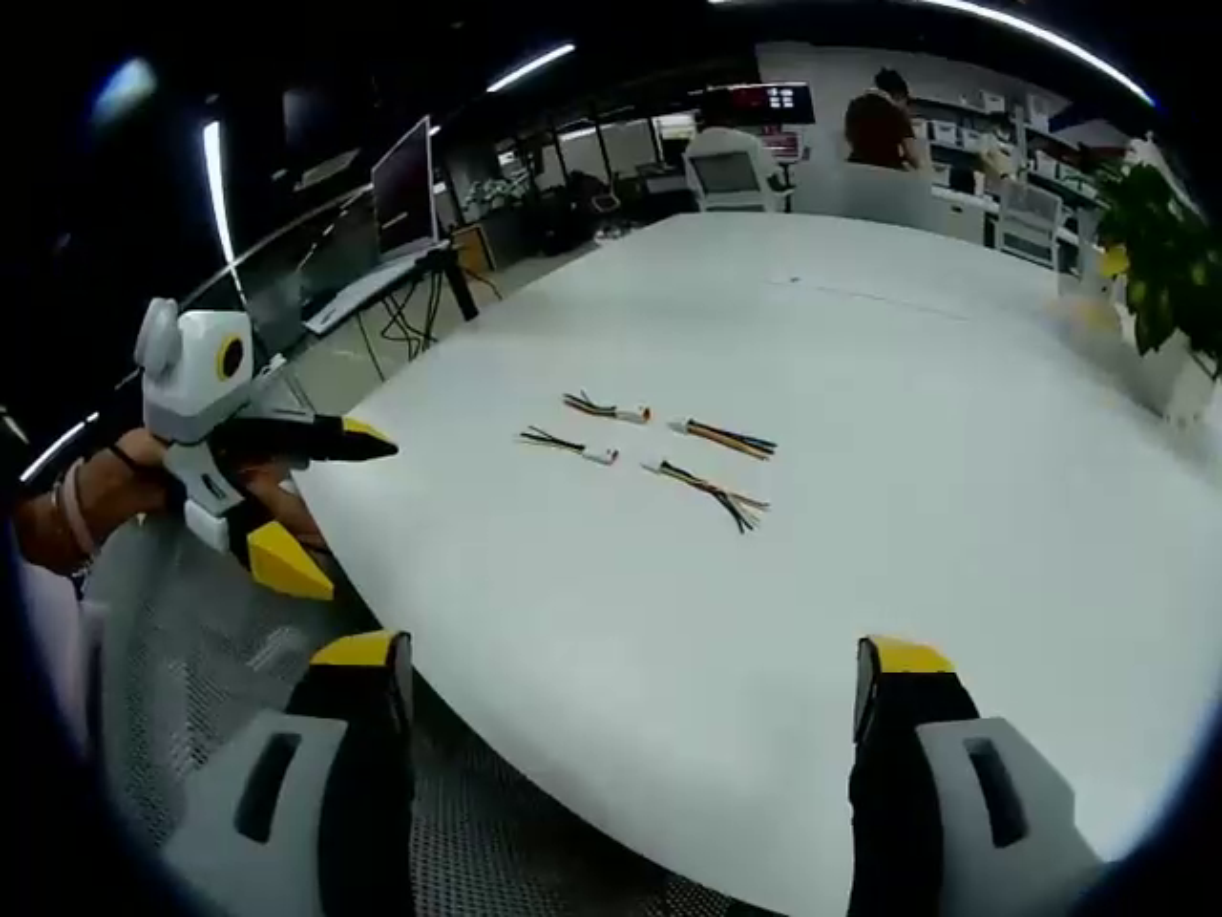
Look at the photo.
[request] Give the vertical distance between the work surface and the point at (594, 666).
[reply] 0 millimetres
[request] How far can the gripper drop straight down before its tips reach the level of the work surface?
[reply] 64 millimetres
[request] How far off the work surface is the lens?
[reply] 191 millimetres
